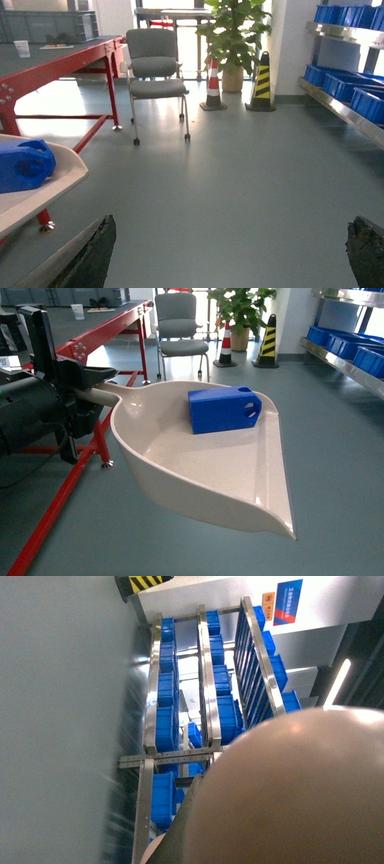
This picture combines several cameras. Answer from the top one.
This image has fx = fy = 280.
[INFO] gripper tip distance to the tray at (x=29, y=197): 24.2 cm
